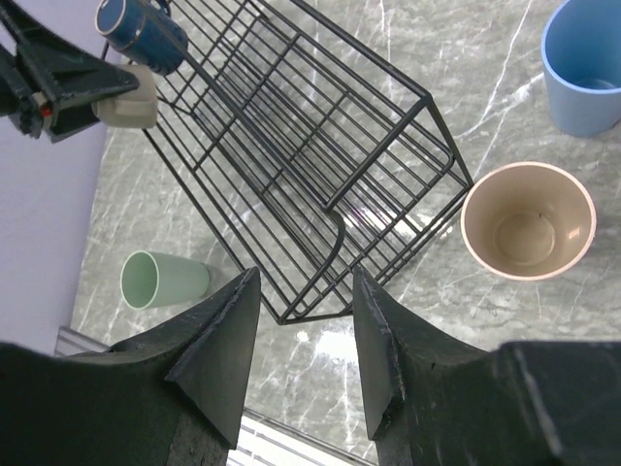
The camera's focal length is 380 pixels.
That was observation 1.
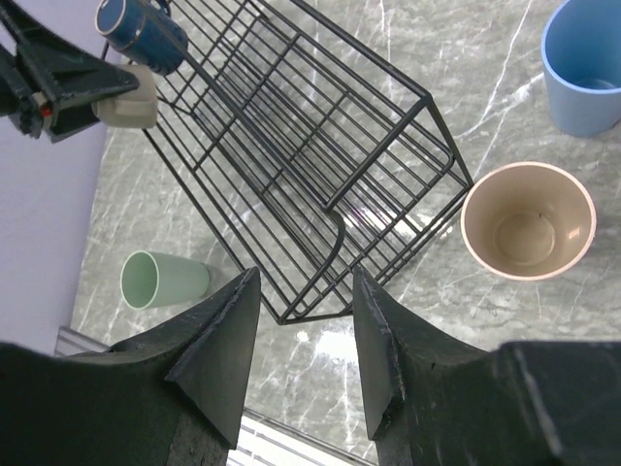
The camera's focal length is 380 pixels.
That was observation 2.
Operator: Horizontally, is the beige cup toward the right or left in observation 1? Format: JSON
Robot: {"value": "right"}
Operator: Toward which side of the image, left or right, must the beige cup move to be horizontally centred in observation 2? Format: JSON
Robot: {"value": "left"}
